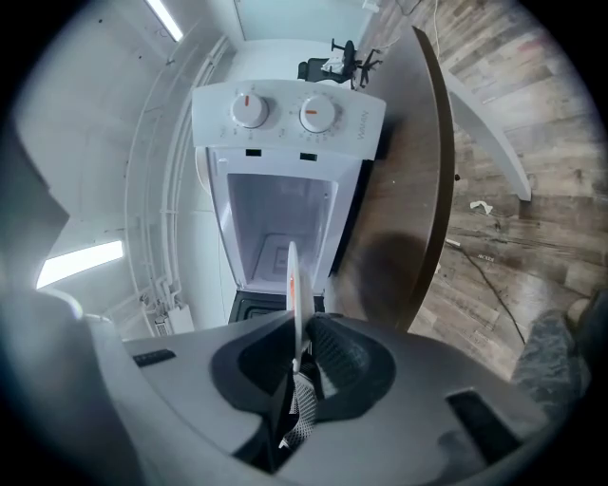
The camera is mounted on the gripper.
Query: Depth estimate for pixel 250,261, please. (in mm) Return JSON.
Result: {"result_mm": 355}
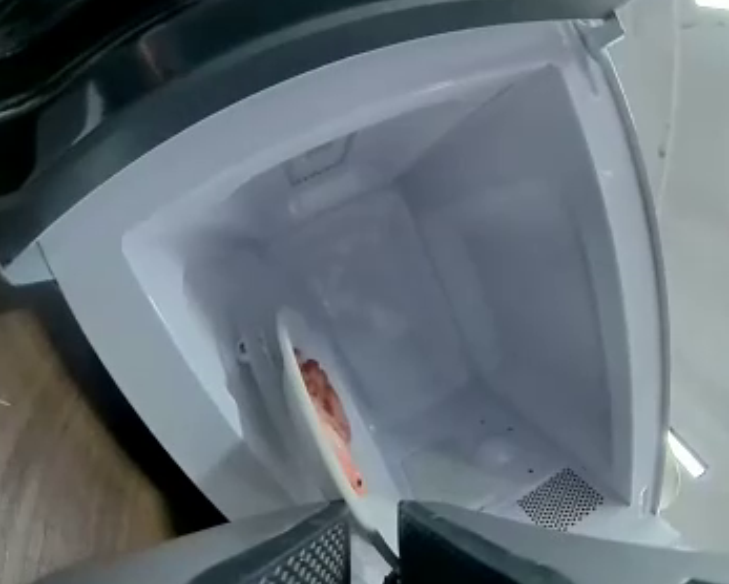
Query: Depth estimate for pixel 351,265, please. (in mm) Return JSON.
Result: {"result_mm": 351}
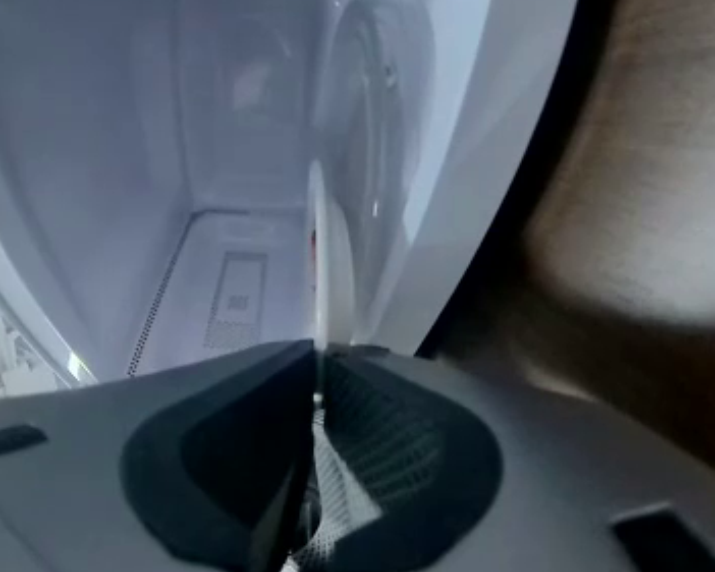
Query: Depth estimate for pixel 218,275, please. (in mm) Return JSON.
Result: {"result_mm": 327}
